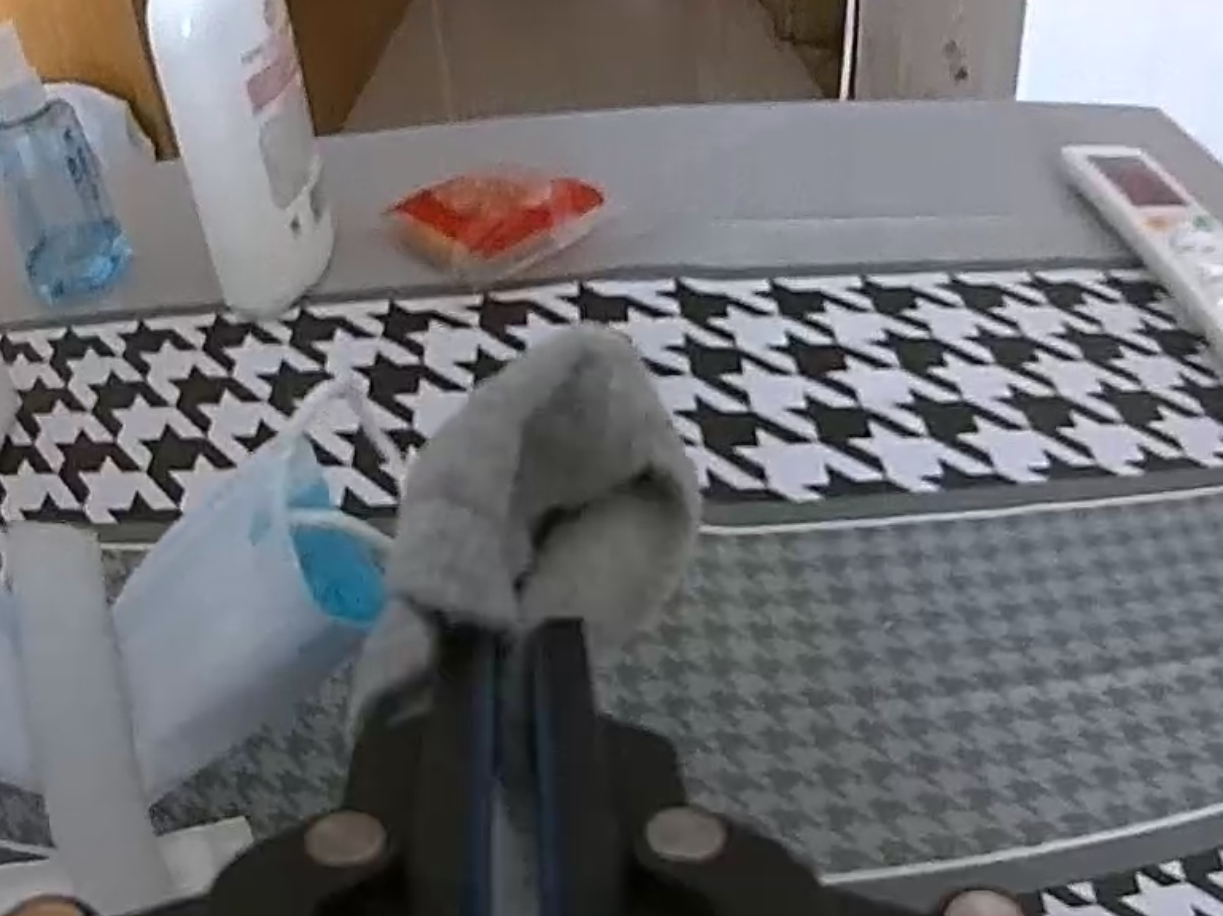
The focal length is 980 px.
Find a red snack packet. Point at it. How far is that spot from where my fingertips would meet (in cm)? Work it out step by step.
Where the fingertips would meet: pixel (517, 662), depth ≈ 12.9 cm
Red snack packet: pixel (501, 220), depth ≈ 36.3 cm
Forward = object depth − fingertip depth = 36.3 − 12.9 = 23.4 cm
Right of the fingertips ≈ -0.4 cm
Down from the fingertips ≈ -10.1 cm
Total distance = √(forward² + right² + down²) = √(23.4² + (-0.4)² + (-10.1)²) = 25.5 cm
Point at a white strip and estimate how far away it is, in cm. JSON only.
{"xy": [88, 713], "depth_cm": 16.6}
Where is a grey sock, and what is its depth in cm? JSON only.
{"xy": [565, 450], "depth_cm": 11.8}
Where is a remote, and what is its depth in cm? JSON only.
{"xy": [1209, 252], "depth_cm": 30.8}
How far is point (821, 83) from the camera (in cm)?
238.2
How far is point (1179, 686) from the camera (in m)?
0.196
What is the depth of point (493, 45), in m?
2.808
